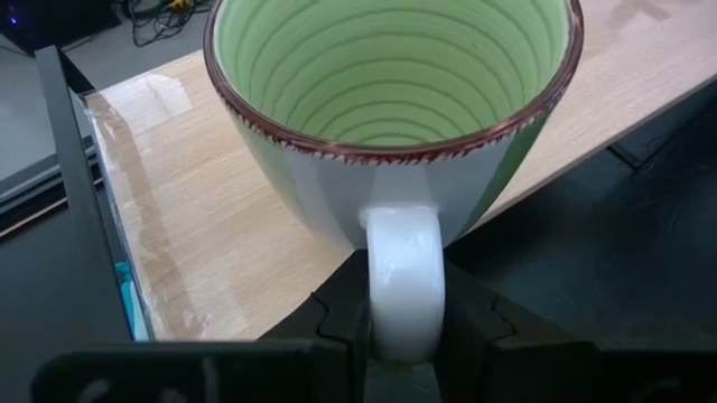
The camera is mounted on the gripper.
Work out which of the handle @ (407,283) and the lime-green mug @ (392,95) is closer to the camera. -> The handle, by the look of it.
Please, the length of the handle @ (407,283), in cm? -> My estimate is 3.6 cm.
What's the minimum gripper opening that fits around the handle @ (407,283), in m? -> Something like 0.016 m.
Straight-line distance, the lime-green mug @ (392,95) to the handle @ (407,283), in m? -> It comes to 0.093 m.
